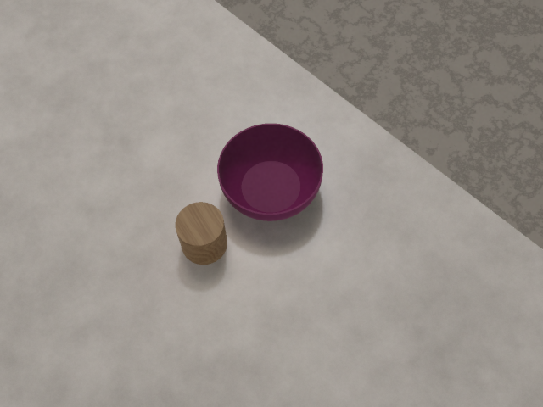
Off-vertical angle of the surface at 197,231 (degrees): 90°
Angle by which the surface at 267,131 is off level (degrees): 83°
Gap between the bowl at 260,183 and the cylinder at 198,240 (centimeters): 1.8cm
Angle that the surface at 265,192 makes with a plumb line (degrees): 90°
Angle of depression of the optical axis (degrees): 62°
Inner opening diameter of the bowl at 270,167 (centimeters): 11.2cm
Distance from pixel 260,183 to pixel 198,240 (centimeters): 12.0cm
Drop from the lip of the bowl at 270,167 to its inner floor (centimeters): 4.2cm
